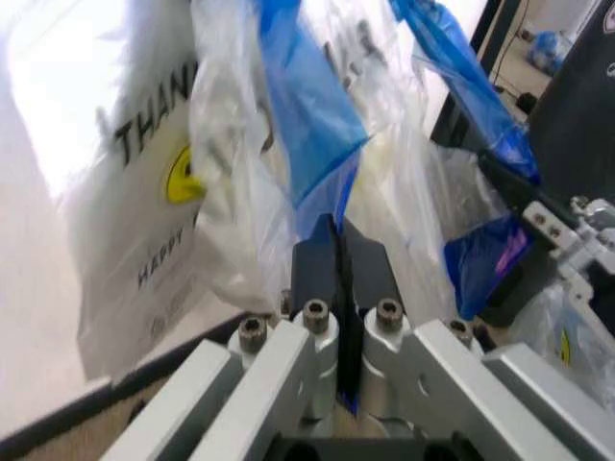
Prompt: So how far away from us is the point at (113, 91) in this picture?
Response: About 8.6 inches.

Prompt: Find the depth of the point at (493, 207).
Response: About 8.8 inches.

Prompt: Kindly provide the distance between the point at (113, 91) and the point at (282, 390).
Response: About 8.8 inches.

